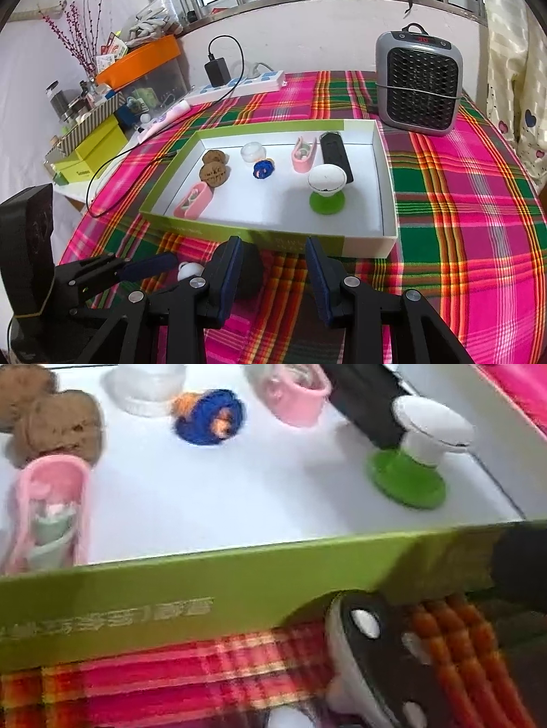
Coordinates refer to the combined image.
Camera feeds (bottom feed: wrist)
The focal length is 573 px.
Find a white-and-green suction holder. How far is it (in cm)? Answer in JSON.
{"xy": [413, 448], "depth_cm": 19.7}
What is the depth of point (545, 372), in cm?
37.2
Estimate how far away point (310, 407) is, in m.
0.220
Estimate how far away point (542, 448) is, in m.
0.206
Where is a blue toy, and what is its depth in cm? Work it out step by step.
Position in the image: (211, 418)
Opposite edges: (172, 421), (245, 414)
Apparent size = √((245 - 172)² + (421 - 414)²) = 73 px
Real size ≈ 2.7 cm
Distance from the camera = focal length · real size / apparent size = 573 · 2.7 / 73 = 21.2 cm
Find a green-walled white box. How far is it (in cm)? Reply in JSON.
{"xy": [134, 607], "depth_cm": 12.9}
